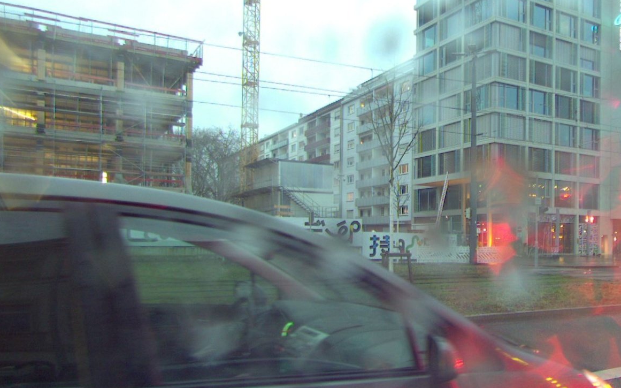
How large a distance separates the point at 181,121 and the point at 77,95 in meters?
8.25

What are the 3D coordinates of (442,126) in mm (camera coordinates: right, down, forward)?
(15686, -7686, 61862)

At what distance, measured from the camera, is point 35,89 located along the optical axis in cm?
4116

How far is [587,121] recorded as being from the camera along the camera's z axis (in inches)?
2396

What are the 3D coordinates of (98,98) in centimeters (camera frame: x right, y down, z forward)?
(-1570, -678, 4128)

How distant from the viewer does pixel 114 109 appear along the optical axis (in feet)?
142

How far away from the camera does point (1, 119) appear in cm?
4723

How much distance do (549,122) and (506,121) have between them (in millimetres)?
6322

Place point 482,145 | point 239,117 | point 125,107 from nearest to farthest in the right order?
1. point 125,107
2. point 482,145
3. point 239,117

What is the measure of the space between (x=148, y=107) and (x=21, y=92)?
31.3 ft

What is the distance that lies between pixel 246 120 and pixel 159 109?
64.7 feet

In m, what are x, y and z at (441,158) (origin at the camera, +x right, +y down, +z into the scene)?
(15.56, -4.06, 61.64)

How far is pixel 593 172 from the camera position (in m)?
61.1

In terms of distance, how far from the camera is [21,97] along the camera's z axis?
151 ft

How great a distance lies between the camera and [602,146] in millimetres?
61972

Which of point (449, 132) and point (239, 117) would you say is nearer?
point (449, 132)

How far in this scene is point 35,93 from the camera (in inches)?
1617

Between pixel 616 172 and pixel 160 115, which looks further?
pixel 616 172

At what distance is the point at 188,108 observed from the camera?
45818mm

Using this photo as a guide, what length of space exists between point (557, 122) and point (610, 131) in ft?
30.0

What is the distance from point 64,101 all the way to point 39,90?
5526mm

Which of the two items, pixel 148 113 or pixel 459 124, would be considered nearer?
pixel 148 113

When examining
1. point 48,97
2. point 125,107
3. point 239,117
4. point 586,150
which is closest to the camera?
point 48,97
